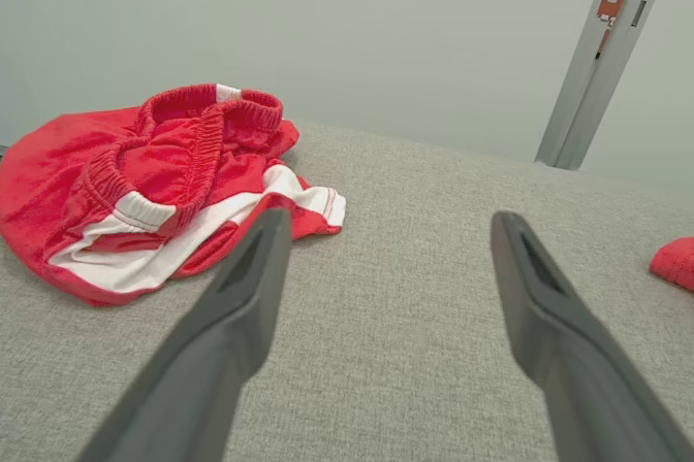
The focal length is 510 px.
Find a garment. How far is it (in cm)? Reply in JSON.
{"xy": [133, 189], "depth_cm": 23.7}
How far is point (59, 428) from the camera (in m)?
0.196
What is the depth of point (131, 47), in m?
0.753
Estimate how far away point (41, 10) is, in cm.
73.5
